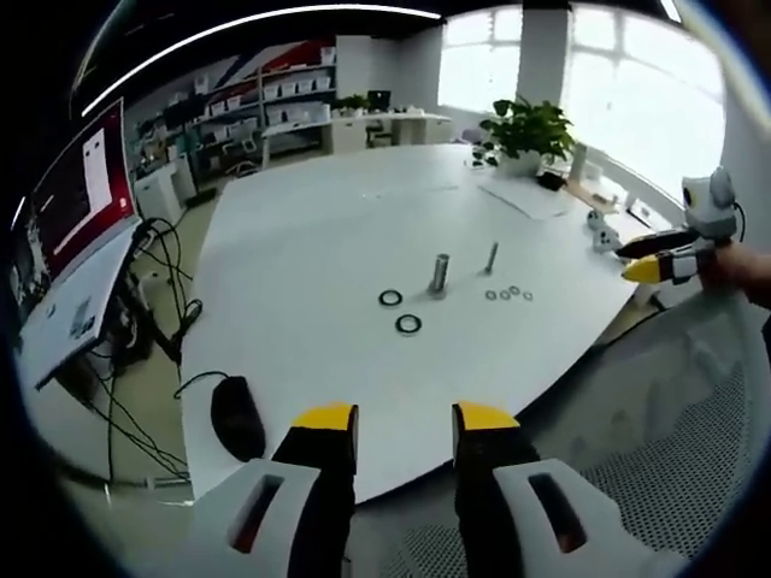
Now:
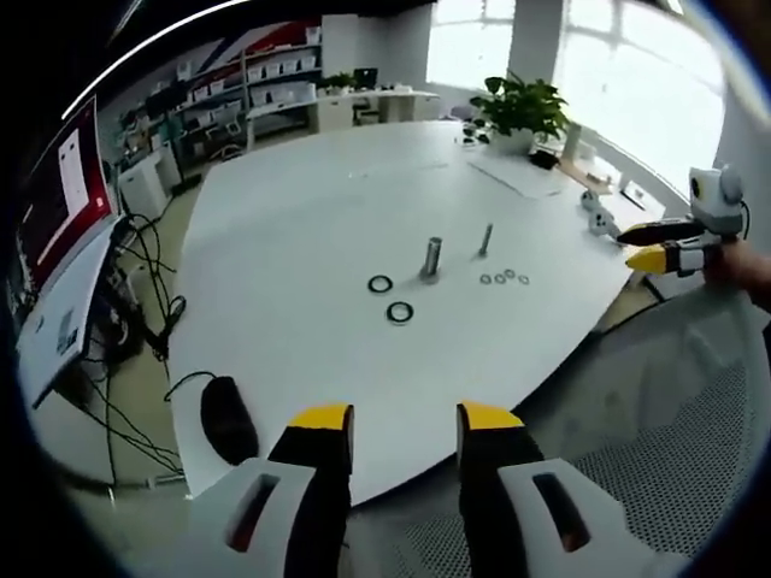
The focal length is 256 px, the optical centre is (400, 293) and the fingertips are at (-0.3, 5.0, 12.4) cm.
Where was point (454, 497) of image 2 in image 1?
[451, 498]
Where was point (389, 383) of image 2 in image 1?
[395, 390]
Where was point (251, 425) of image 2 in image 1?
[259, 424]
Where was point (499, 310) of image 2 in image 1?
[503, 324]
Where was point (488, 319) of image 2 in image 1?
[492, 332]
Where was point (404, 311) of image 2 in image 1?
[412, 323]
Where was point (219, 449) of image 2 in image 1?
[228, 445]
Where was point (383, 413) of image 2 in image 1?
[388, 418]
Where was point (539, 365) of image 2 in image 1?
[542, 378]
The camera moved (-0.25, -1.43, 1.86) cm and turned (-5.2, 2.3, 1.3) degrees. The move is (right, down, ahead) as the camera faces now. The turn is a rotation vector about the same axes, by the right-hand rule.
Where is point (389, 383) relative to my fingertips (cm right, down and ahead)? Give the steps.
In image 1: (395, 390)
Lens distortion: small
Corrected for the turn = (395, 390) rotated by (5.2, -2.3, -1.3) degrees = (387, 365)
Disparity in y = 365 - 383 = -18 px
Pixels from centre = 365 - 293 = 72 px
Depth = (focal length · move down - pixels from centre · move ahead) / disparity = (256 · (-1.43) - 72 · 1.86) / (-18) = (-366.08 - 133.92) / (-18) = -500 / (-18) = 27.8 cm
Right of the camera ≈ -1.3 cm
Down from the camera ≈ 10.3 cm
From the fingertips = (right, down, depth) - fingertips = (-1.3, 10.3, 27.8) - (-0.3, 5.0, 12.4) = (-1.0, 5.3, 15.4) cm
Between the fingers? no
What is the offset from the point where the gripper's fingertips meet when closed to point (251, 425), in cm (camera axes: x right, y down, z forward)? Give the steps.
In image 1: (259, 424)
Lens distortion: too large to triangulate
Depth ≈ 21.7 cm
Right of the camera ≈ -16.4 cm
Down from the camera ≈ 14.5 cm
From the fingertips = (right, down, depth) - fingertips = (-16.4, 14.5, 21.7) - (-0.3, 5.0, 12.4) = (-16.1, 9.5, 9.3) cm
Between the fingers? no
